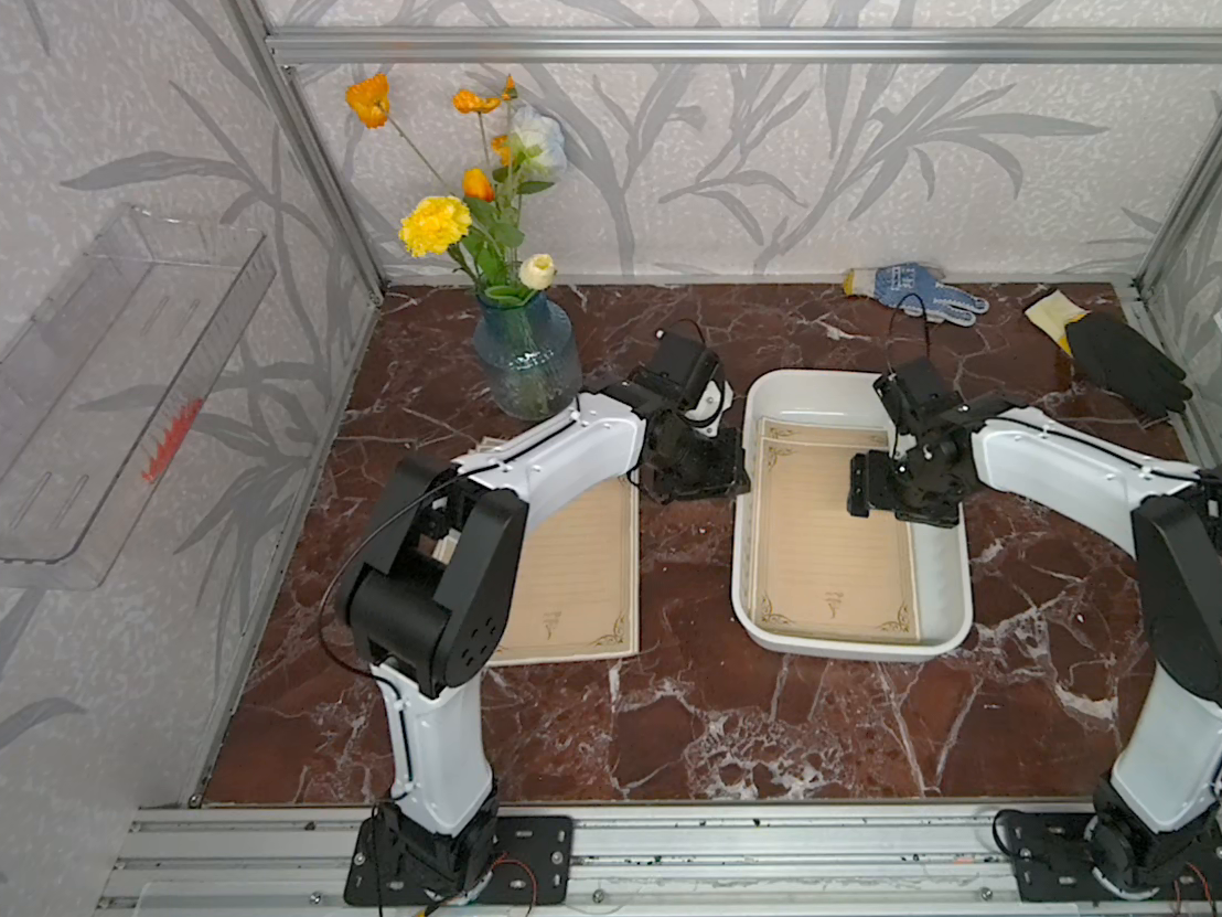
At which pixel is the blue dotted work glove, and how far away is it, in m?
(902, 286), 1.203 m
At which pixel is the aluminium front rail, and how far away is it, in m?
(162, 863), 0.766 m
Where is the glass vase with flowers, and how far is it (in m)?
(531, 360), 0.998 m
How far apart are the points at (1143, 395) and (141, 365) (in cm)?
117.2
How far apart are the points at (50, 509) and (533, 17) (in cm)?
67.8
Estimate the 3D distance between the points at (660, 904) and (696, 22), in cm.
92.1
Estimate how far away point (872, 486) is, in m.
0.856
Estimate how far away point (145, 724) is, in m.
0.798
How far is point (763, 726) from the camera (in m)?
0.833
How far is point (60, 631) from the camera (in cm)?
69.9
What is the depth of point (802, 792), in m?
0.794
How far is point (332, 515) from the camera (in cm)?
98.8
